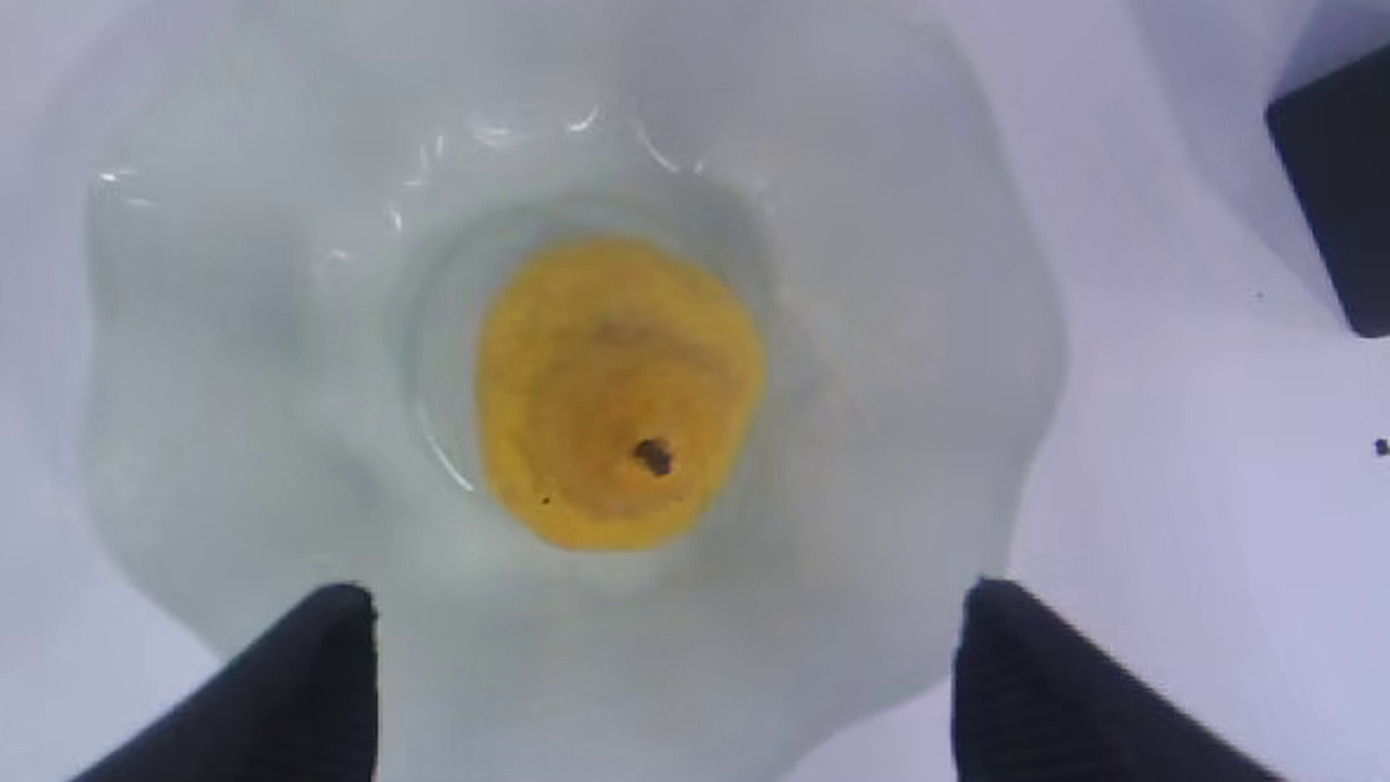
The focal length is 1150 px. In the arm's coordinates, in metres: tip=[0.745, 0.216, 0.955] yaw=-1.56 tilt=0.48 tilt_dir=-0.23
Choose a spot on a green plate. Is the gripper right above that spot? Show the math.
Green plate: at (224, 304)
Spot straight below the gripper: (573, 547)
Offset right in the image ~ -0.086 m
Offset up in the image ~ 0.060 m
Image right, in the arm's axes = (cos(yaw), sin(yaw)) = (cos(-1.56), sin(-1.56)) = (0.011, -1.000)
Image up, in the arm's axes = (-sin(yaw), cos(yaw)) = (1.000, 0.011)
Move = offset right * image right + offset up * image up = -0.086 * (0.011, -1.000) + 0.060 * (1.000, 0.011) = (0.059, 0.087) m
Target = tip + move = (0.745, 0.216) + (0.059, 0.087) = (0.804, 0.303) m
Distance to move = sqrt(0.059**2 + 0.087**2) = 0.105 m
Lined up (within 0.02 m)? 0.105 >= 0.02, so no
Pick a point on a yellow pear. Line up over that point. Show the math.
Yellow pear: at (621, 423)
Spot straight below the gripper: (573, 547)
Offset right in the image ~ 0.011 m
Offset up in the image ~ 0.032 m
Image right, in the arm's axes = (cos(yaw), sin(yaw)) = (cos(-1.56), sin(-1.56)) = (0.011, -1.000)
Image up, in the arm's axes = (-sin(yaw), cos(yaw)) = (1.000, 0.011)
Move = offset right * image right + offset up * image up = 0.011 * (0.011, -1.000) + 0.032 * (1.000, 0.011) = (0.032, -0.011) m
Target = tip + move = (0.745, 0.216) + (0.032, -0.011) = (0.777, 0.205) m
Distance to move = sqrt(0.032**2 + (-0.011)**2) = 0.034 m
Lined up before the move (within 0.02 m)? 0.034 >= 0.02, so no
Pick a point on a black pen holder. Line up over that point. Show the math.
Black pen holder: at (1348, 191)
Spot straight below the gripper: (573, 547)
Offset right in the image ~ 0.200 m
Offset up in the image ~ 0.094 m
Image right, in the arm's axes = (cos(yaw), sin(yaw)) = (cos(-1.56), sin(-1.56)) = (0.011, -1.000)
Image up, in the arm's axes = (-sin(yaw), cos(yaw)) = (1.000, 0.011)
Move = offset right * image right + offset up * image up = 0.200 * (0.011, -1.000) + 0.094 * (1.000, 0.011) = (0.096, -0.199) m
Target = tip + move = (0.745, 0.216) + (0.096, -0.199) = (0.841, 0.017) m
Distance to move = sqrt(0.096**2 + (-0.199)**2) = 0.221 m
Lined up before the move (within 0.02 m)? 0.221 >= 0.02, so no
